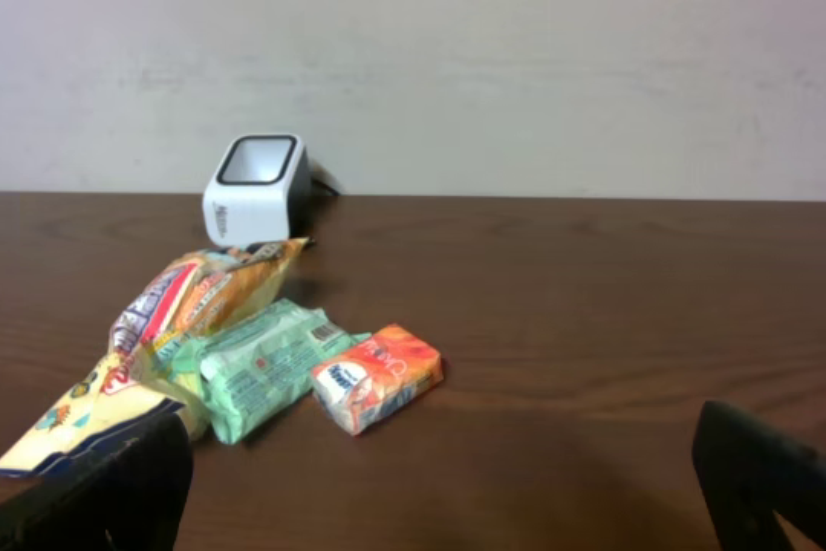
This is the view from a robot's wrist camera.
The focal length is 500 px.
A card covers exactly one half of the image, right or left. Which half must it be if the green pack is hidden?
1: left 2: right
1

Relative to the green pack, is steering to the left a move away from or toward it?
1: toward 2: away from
1

